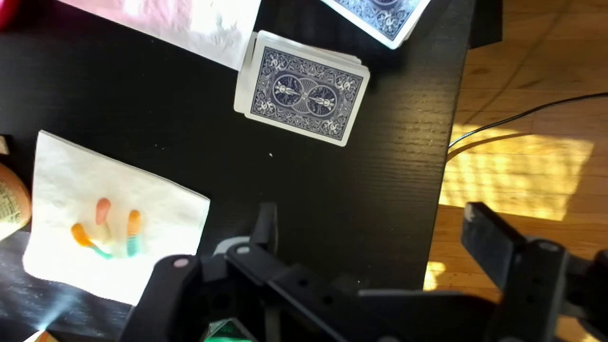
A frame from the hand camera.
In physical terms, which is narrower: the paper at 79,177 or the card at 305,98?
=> The card.
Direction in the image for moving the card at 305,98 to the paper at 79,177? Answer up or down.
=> Down.
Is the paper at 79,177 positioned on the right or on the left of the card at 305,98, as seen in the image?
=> Left.
